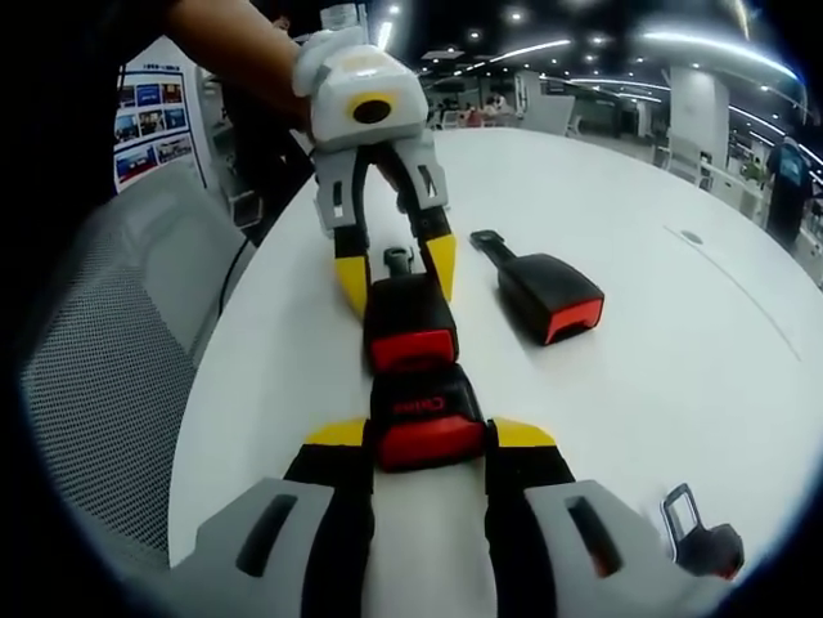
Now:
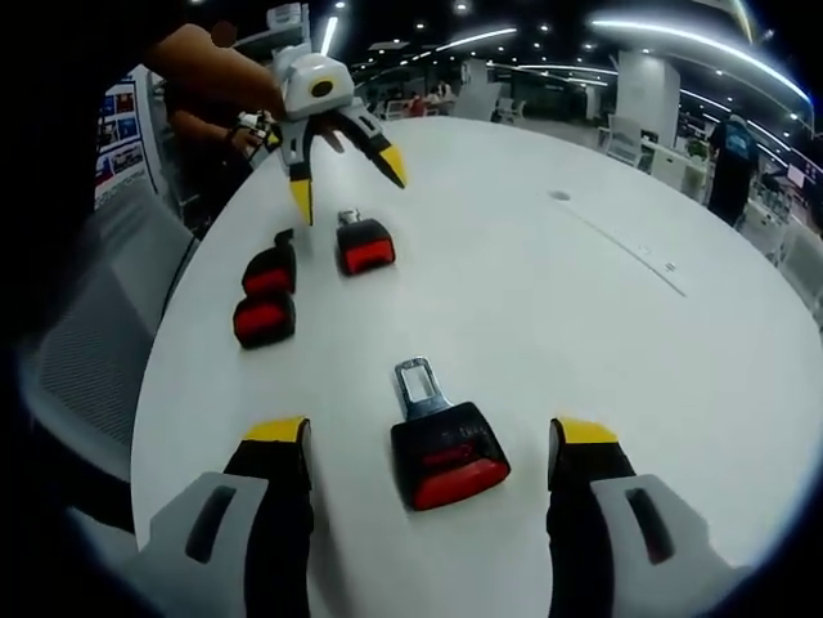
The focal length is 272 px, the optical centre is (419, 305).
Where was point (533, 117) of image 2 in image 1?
[588, 133]
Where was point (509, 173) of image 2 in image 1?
[632, 199]
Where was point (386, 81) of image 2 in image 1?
[440, 91]
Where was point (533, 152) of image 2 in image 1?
[634, 175]
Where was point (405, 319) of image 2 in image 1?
[623, 410]
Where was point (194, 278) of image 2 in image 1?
[249, 299]
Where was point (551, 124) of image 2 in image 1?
[606, 141]
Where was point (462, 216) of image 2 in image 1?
[620, 253]
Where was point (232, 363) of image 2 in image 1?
hidden
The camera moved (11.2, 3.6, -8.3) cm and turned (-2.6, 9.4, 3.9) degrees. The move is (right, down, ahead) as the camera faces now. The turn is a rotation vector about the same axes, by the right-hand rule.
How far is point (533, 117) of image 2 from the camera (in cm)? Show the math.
Same point in image 1: (588, 133)
Lens distortion: too large to triangulate
Estimated depth ≈ 377.3 cm
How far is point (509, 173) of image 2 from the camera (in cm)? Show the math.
Same point in image 1: (632, 199)
Lens distortion: too large to triangulate
Estimated depth ≈ 44.4 cm
